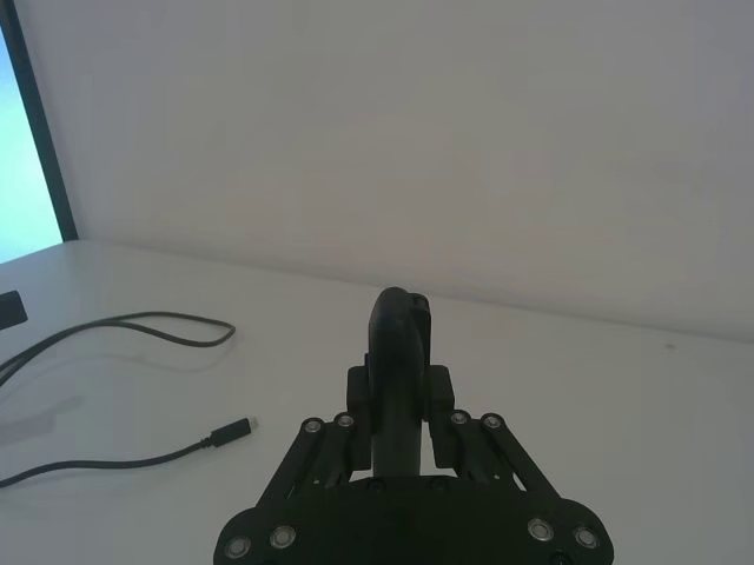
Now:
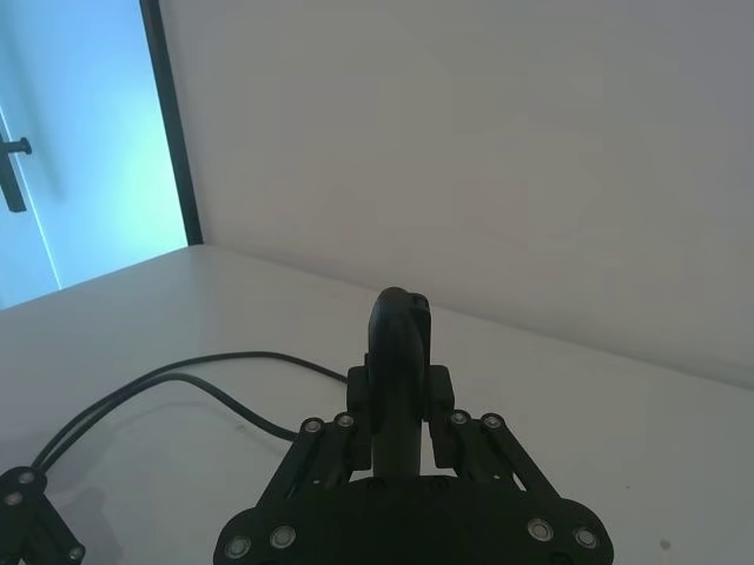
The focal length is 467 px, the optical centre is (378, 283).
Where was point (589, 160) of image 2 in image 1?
[375, 159]
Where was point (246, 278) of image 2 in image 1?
[126, 260]
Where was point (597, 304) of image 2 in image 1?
[392, 256]
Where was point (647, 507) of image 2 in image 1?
hidden
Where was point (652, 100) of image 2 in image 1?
[405, 121]
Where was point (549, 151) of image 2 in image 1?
[350, 152]
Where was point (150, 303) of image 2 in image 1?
[37, 284]
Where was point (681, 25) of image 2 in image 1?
[414, 76]
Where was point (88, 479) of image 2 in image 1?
[20, 398]
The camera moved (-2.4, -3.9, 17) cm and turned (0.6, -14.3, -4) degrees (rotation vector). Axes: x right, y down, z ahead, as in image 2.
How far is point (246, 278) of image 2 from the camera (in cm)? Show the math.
Same point in image 1: (126, 260)
Lens distortion: small
With the camera's turn undone = (126, 260) rotated by (-0.6, 14.3, 4) degrees = (263, 255)
Disparity in y = 255 − 278 = -23 px
Pixels from centre = 255 − 283 = -28 px
Depth = (focal length × move down − pixels from centre × move ahead) / disparity = (467 × (-3.9) − (-28) × 17) / (-23) = (-1821.3 − (-476)) / (-23) = -1345.3 / (-23) = 58.5 cm
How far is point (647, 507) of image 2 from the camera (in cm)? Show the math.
Same point in image 1: hidden, so can't triangulate
Depth by eye ≈ 25.5 cm
